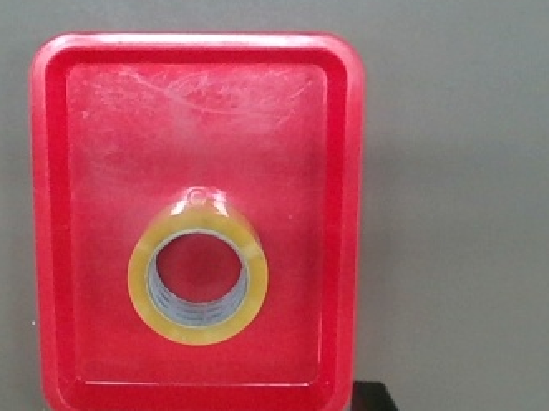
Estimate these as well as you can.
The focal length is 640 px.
> If the tape were pushed to the right in the image, would it end up nearer the photo's centre?
yes
> Would making a life-size cutout of the tape as large as the red tray located at (146, 120) really is require scaling it up?
yes
> If a camera held a short fixed distance away must tile images to capture a whole object, which of the tape or the red tray located at (146, 120) would need more tiles?
the red tray
